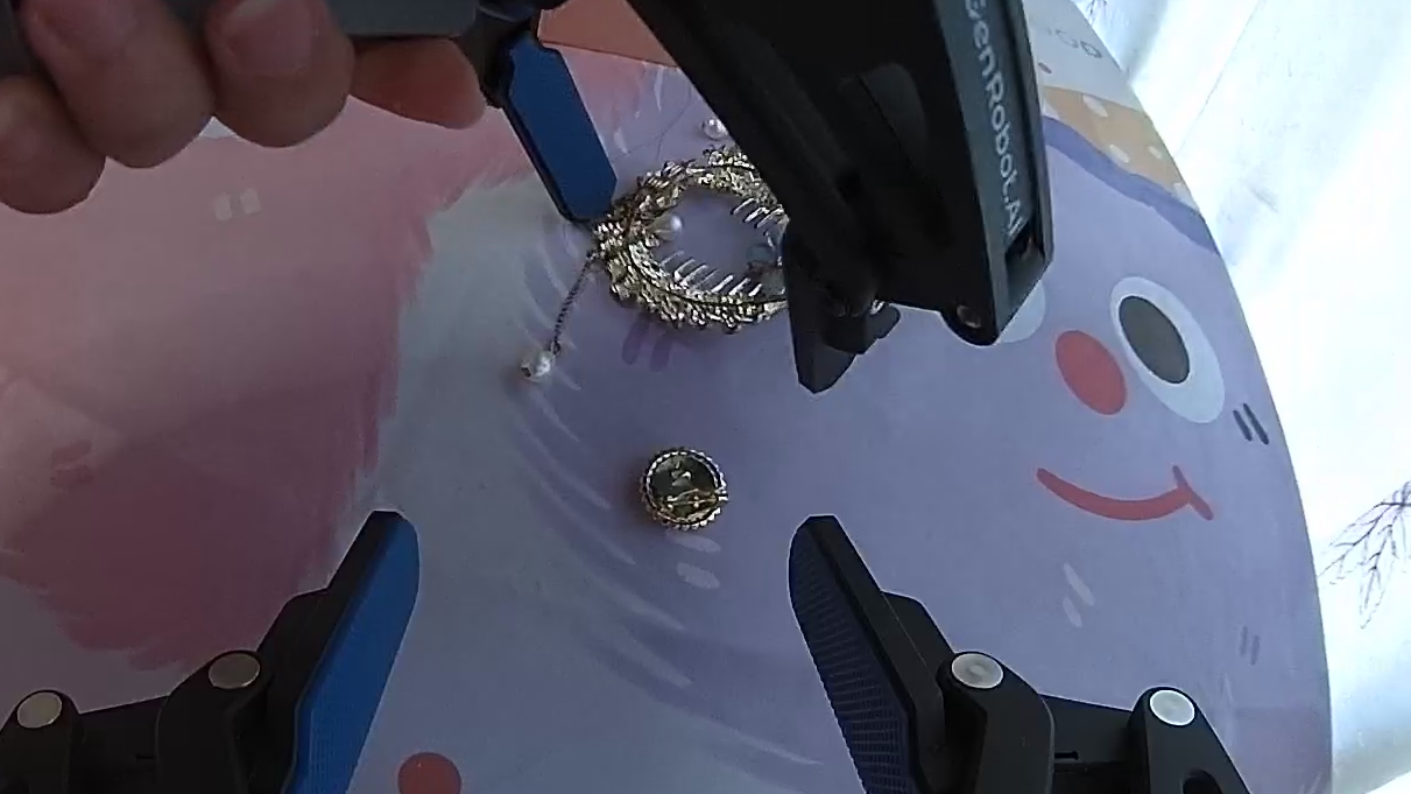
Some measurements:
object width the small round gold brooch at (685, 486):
2 cm
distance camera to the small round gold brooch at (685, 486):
16 cm
